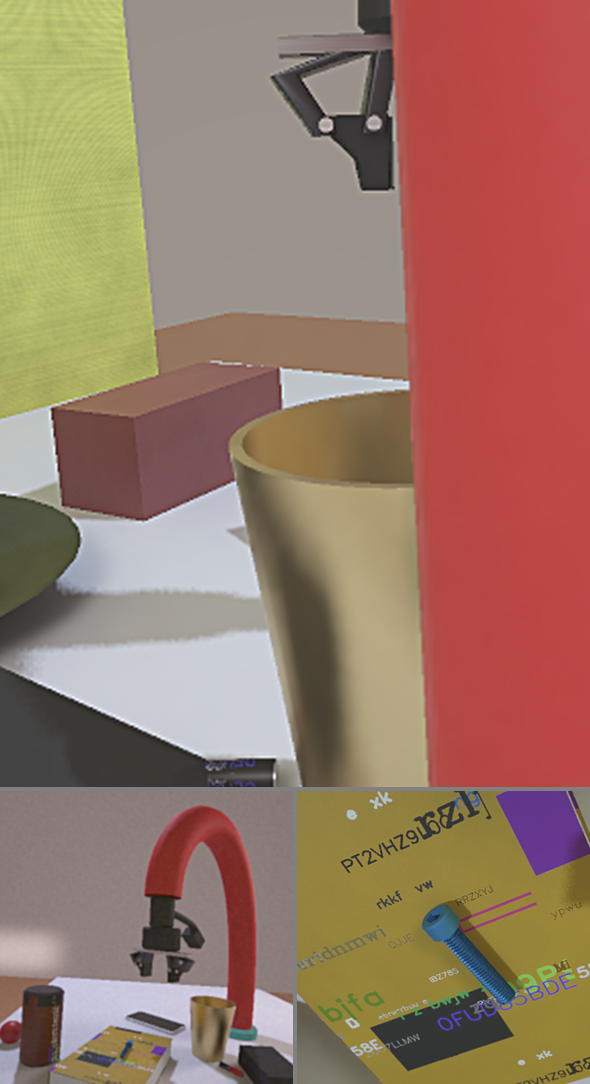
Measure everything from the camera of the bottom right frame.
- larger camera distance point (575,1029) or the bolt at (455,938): point (575,1029)
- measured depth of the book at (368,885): 21.6 cm
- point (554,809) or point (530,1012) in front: point (554,809)
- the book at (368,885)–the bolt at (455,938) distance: 3.6 cm
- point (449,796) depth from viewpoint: 19.4 cm
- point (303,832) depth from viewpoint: 20.4 cm
